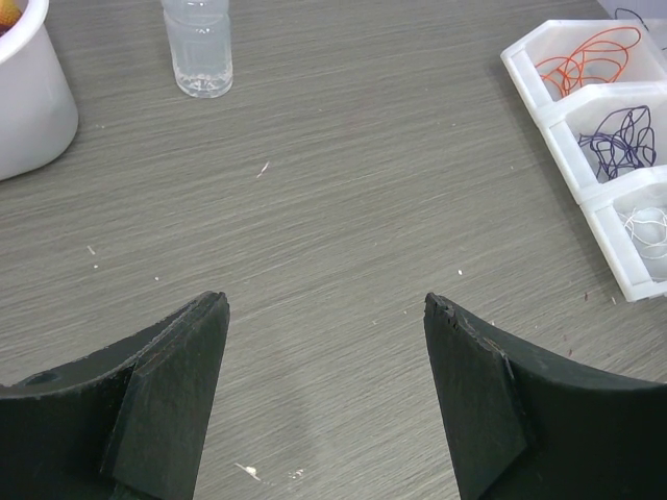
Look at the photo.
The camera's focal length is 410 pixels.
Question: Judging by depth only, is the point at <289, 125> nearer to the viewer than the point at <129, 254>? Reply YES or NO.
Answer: NO

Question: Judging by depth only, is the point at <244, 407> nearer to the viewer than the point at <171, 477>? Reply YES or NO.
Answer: NO

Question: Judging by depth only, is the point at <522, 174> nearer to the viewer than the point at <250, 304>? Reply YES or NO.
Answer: NO

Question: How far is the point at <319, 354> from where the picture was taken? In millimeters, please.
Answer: about 375 mm

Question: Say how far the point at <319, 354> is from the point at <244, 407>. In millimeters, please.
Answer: about 79 mm

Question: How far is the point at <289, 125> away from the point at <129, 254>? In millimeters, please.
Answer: about 225 mm

